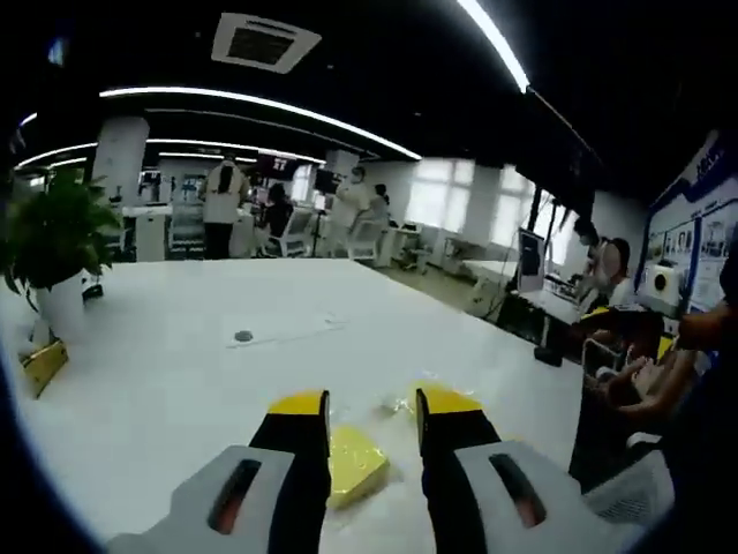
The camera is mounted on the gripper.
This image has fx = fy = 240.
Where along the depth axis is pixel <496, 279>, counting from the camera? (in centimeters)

about 193.0 cm

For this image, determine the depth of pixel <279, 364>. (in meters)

about 0.390 m

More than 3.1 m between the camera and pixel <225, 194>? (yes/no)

no

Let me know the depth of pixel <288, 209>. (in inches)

about 105.4 in

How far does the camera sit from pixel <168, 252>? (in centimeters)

about 209.1 cm

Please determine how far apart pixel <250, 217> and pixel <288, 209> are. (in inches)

about 20.4 in

